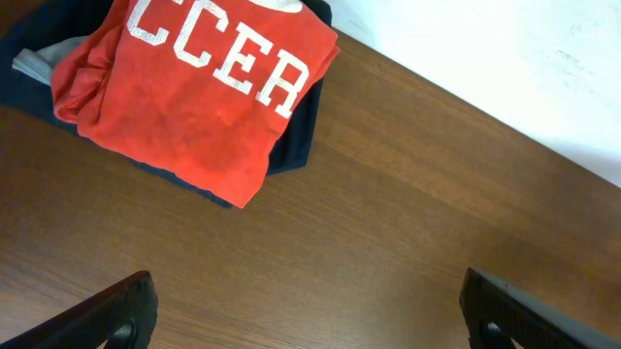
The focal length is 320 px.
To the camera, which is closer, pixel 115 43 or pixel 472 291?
pixel 472 291

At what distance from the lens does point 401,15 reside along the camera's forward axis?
35.2 cm

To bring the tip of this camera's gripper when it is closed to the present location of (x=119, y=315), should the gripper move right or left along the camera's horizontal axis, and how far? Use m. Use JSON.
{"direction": "left", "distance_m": 0.047}

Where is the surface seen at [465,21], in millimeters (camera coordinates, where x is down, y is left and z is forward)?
(-160, -159, 324)

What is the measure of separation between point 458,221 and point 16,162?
0.531 metres

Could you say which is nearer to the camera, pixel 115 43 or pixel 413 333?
pixel 115 43

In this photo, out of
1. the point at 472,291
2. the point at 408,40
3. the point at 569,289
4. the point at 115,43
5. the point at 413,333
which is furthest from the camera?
the point at 569,289

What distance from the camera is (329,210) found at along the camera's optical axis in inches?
15.66

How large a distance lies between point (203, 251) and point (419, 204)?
28.3 cm

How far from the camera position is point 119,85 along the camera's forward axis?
0.249 m

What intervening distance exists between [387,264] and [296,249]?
0.404ft

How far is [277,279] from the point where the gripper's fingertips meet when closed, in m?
0.299

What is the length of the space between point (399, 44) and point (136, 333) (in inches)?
16.11

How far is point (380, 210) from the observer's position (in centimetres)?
41.4

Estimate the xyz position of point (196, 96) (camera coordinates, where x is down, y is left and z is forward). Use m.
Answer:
(-0.065, 0.095, 0.260)

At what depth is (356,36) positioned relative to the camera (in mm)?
416

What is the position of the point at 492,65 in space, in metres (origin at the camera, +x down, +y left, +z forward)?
(-0.129, -0.213, 0.367)

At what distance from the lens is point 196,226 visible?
360mm

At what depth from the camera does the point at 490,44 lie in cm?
33.8

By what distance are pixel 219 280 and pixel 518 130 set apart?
0.475 meters

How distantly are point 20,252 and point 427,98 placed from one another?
0.512 meters

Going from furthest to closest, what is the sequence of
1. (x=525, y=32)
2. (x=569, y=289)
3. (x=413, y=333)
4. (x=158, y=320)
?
(x=569, y=289)
(x=413, y=333)
(x=158, y=320)
(x=525, y=32)

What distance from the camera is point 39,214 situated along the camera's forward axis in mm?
325

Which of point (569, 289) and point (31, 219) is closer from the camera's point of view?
point (31, 219)

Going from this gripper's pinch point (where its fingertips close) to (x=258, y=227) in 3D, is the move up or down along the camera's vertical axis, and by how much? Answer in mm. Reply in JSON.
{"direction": "down", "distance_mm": 28}

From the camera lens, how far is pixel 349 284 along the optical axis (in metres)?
0.397

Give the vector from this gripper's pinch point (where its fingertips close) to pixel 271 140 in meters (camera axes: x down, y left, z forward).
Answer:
(-0.065, 0.035, 0.187)
